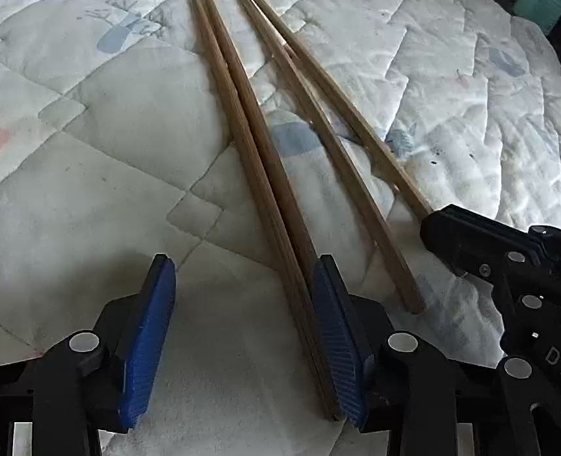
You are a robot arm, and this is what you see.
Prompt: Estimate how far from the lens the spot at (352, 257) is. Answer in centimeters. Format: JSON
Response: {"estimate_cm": 15.6}

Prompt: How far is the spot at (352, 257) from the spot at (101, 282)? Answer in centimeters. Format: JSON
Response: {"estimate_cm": 9.3}

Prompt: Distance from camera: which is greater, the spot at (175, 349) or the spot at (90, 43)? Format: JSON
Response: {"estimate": "spot at (90, 43)"}

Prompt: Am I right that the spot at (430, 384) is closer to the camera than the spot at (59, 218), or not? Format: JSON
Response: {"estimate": true}

